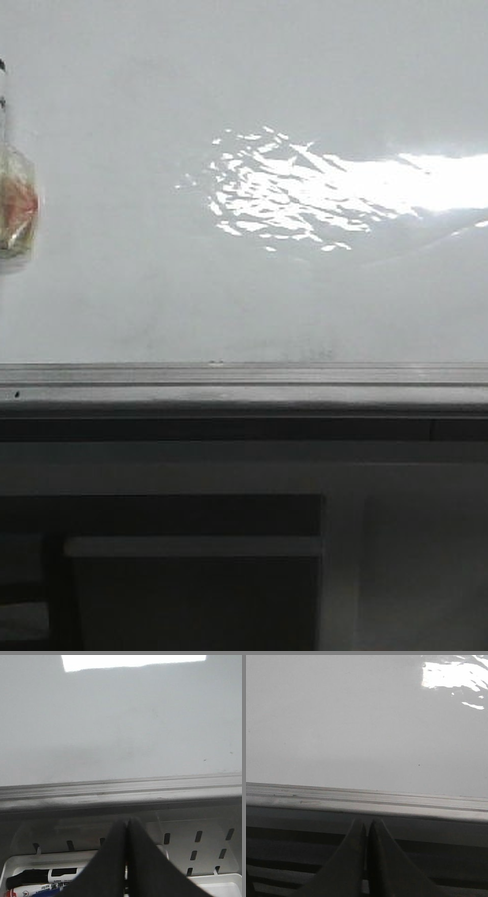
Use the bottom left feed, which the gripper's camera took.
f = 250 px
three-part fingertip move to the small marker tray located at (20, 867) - 13.1 centimeters left; 14.9 centimeters down; 14.9 centimeters forward
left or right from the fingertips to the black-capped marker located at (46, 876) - left
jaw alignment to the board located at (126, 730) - 0.1 centimeters left; 3.0 centimeters up
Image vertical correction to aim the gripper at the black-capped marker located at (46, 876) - down
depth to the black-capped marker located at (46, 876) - 29.1 centimeters
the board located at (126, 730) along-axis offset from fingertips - 10.4 centimeters
